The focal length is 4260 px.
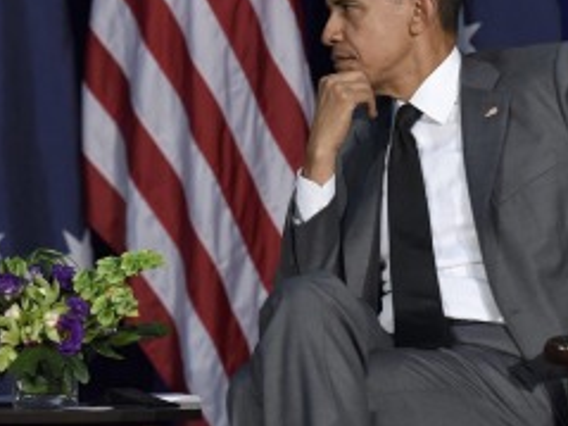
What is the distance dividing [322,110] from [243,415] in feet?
2.95

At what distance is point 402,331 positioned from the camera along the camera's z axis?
7599 millimetres

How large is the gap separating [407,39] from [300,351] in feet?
4.02

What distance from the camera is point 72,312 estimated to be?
8.19m

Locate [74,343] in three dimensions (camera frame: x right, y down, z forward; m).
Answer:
(-0.40, 0.25, 8.11)

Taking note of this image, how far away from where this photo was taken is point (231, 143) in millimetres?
10285

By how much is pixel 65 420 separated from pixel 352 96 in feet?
2.63

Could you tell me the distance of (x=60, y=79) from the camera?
33.7ft

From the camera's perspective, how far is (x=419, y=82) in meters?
7.82

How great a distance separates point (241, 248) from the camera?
33.9 feet

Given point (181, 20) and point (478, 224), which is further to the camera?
point (181, 20)

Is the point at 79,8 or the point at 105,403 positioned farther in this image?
the point at 79,8

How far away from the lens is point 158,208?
402 inches

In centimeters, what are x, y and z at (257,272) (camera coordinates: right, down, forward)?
(-6, 14, 1035)

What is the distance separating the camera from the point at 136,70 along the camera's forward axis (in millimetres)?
10309

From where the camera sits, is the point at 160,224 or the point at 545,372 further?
the point at 160,224

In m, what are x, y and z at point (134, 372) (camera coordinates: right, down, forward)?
(-0.37, 0.40, 10.64)

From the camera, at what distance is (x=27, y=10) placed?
10.2 m

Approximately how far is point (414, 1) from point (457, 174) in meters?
0.36

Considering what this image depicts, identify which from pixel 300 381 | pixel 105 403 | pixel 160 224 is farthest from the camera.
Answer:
pixel 160 224

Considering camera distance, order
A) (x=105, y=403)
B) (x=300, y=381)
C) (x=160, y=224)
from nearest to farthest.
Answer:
1. (x=300, y=381)
2. (x=105, y=403)
3. (x=160, y=224)

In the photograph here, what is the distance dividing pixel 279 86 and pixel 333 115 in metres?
2.69

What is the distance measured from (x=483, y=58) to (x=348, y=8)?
0.28 m
